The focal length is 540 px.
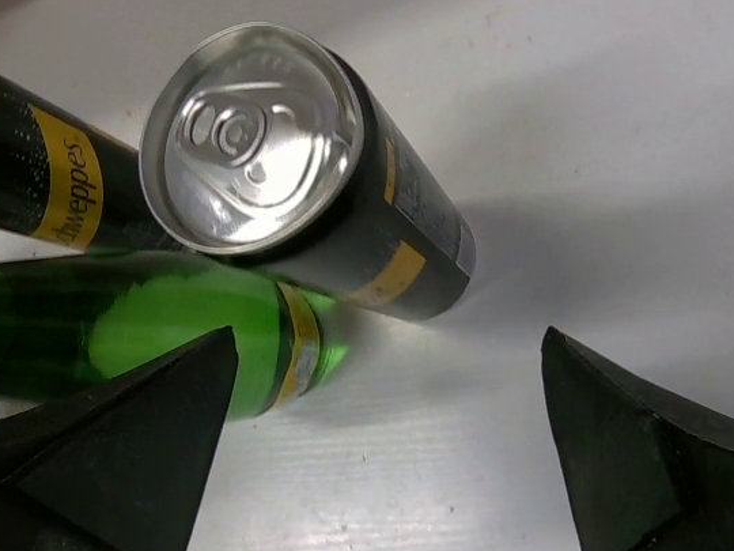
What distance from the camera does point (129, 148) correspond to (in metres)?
0.26

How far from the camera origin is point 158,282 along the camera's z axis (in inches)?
6.86

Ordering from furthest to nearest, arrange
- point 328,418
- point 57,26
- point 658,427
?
point 57,26, point 328,418, point 658,427

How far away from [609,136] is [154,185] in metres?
0.19

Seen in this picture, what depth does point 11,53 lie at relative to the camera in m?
0.38

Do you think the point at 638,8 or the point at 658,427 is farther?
the point at 638,8

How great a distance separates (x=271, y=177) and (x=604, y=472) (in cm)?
9.0

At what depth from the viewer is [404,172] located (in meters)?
0.13

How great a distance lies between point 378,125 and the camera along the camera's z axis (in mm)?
117

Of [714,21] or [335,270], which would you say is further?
[714,21]

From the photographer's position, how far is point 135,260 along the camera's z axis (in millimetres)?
176

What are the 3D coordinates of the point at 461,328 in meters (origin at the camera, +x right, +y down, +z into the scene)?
(0.043, 0.024, 0.239)

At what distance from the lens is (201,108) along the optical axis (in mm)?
126

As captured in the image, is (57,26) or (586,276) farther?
(57,26)

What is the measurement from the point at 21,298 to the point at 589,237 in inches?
8.00

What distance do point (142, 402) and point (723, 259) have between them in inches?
8.46

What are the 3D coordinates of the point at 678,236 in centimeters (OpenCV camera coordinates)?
(13.0, -1.6, 21.3)

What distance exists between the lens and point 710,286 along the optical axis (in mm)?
205

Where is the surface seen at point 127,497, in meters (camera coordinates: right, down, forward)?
(-0.043, 0.040, 0.098)

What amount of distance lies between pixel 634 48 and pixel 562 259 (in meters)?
0.10

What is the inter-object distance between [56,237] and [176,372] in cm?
15.8

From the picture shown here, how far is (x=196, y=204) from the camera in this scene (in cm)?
12.3

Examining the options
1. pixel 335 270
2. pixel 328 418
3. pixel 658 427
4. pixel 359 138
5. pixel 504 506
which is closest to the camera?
pixel 658 427
